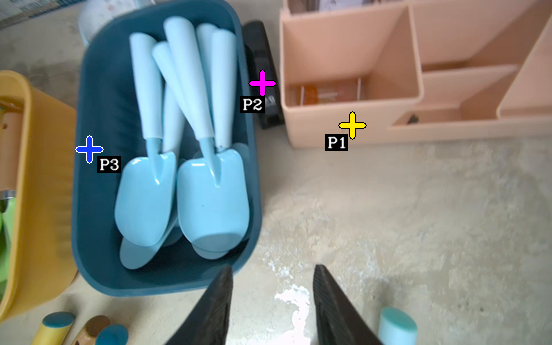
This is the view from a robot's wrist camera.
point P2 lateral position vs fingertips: 0.5 inches to the left.
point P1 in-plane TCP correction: 2.4 inches to the right and 2.0 inches up.
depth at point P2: 7.8 inches.
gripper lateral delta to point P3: 6.9 inches to the left.
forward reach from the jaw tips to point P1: 3.4 inches.
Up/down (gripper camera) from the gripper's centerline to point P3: Up.
